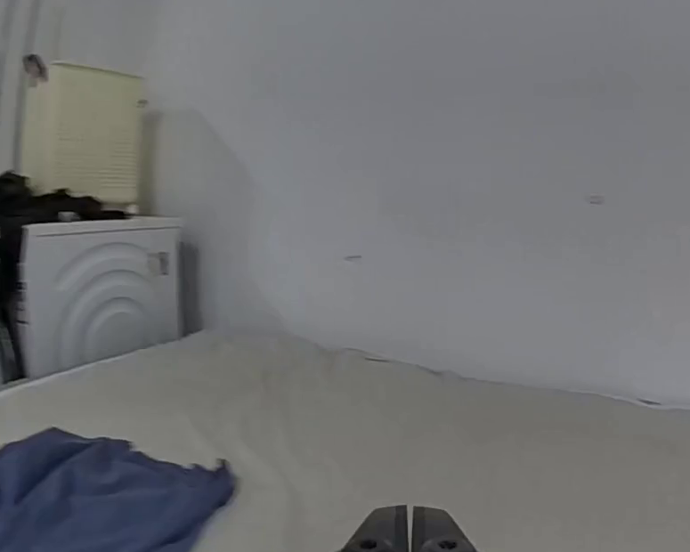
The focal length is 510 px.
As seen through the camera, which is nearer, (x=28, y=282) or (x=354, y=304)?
(x=28, y=282)

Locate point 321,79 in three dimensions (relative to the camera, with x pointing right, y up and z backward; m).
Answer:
(-0.079, 0.574, -1.419)

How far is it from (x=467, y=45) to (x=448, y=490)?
1.057 metres

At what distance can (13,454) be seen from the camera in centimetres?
60.3

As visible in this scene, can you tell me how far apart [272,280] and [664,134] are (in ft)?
3.843

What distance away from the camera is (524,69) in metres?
1.126

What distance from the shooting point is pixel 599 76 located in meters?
1.035

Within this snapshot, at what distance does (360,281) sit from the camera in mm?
1406

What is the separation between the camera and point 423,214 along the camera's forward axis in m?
1.295

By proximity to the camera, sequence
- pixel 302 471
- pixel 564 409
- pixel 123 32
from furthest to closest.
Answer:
pixel 123 32 → pixel 564 409 → pixel 302 471

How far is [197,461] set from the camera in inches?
27.92

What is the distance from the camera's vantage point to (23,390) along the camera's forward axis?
3.011ft

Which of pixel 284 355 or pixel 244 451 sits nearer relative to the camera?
pixel 244 451

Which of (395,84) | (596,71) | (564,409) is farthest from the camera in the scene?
(395,84)

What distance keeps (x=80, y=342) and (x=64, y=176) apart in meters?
0.533

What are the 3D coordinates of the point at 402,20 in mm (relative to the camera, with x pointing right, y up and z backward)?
(141, 705, -1274)

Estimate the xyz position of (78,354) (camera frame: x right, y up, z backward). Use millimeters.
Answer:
(-741, -208, -1278)

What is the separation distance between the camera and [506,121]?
3.812 ft

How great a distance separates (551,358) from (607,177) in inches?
18.06

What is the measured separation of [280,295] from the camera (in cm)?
155.8

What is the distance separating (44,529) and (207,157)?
1373 mm

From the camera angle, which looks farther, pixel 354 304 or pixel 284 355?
pixel 354 304

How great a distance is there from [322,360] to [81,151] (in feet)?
3.372
